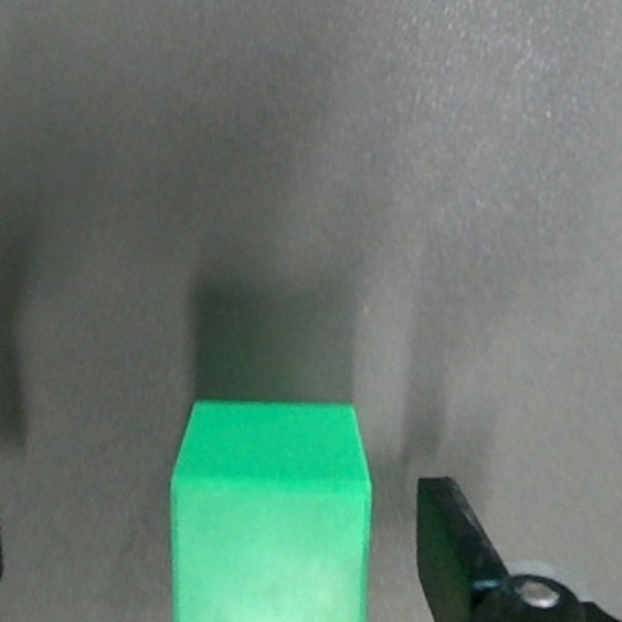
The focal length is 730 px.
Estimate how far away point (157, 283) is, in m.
0.15
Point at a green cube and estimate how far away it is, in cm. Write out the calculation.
Pixel: (270, 481)
Endpoints: (173, 528), (369, 532)
Size in the image = sqrt((369 - 173)**2 + (532 - 528)**2) = 196 px
Physical size ~ 3.4 cm
Depth = focal length * physical size / size in the image = 730 * 3.4 / 196 = 12.7 cm
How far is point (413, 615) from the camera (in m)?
0.16
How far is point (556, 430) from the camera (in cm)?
15.4
